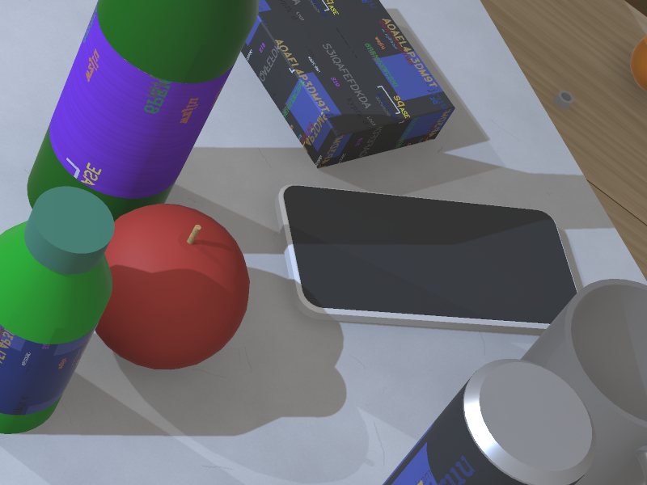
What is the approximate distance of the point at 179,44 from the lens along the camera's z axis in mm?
643

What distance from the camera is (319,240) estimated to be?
0.785 m

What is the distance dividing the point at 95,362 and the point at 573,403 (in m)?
0.211

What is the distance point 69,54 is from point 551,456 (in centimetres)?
33.9

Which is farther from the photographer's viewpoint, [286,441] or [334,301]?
[334,301]

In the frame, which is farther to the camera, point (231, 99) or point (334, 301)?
point (231, 99)

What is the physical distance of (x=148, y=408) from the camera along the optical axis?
70.3 centimetres

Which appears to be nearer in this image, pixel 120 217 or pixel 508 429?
pixel 508 429

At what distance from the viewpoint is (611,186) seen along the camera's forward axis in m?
1.874

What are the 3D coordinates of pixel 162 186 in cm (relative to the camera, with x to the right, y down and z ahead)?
(-6.9, -2.4, 71.9)

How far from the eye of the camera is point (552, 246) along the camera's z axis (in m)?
0.842

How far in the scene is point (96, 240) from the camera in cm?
60.1

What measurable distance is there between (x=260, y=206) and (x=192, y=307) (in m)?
0.131

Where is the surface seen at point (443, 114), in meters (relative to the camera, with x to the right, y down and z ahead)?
(0.061, -0.065, 0.848)

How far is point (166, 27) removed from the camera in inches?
25.12

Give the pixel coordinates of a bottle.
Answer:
(49, 301)

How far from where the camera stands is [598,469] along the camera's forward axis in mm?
715
